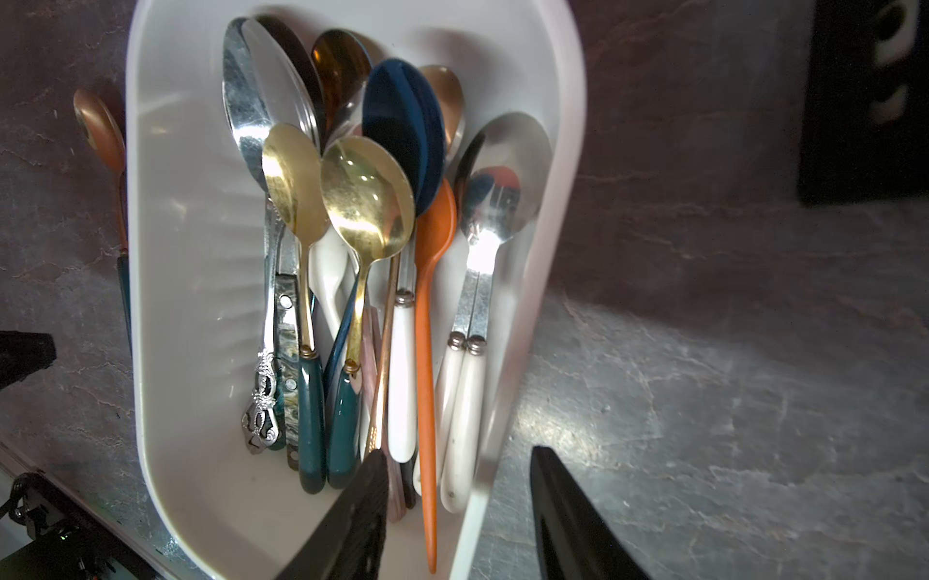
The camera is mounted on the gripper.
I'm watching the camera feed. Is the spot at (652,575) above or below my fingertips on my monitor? below
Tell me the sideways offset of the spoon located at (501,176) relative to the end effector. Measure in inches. 0.6 in to the right
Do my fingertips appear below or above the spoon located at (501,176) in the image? below
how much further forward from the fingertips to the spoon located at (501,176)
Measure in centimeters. ~7.8 cm
